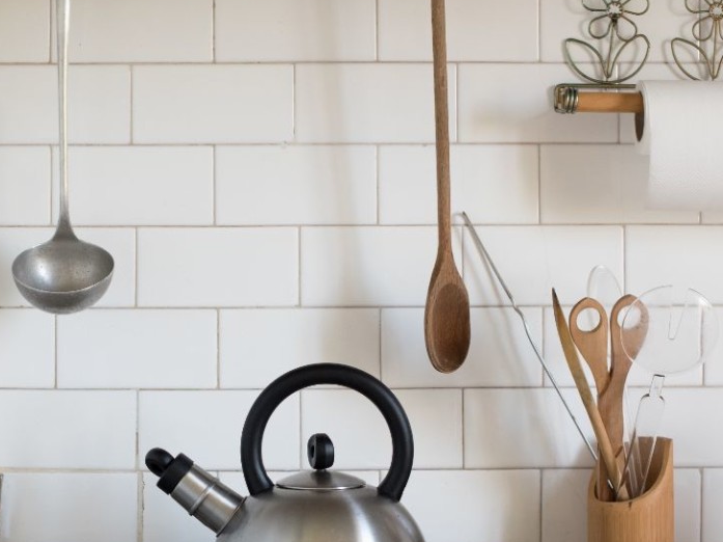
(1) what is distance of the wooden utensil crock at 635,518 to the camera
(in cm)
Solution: 177.8
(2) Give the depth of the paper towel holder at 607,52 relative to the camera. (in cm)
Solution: 185.9
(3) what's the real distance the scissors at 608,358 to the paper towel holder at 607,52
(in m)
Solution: 0.286
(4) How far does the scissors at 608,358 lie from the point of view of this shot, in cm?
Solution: 182.0
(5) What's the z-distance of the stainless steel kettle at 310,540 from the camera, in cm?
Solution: 166.6
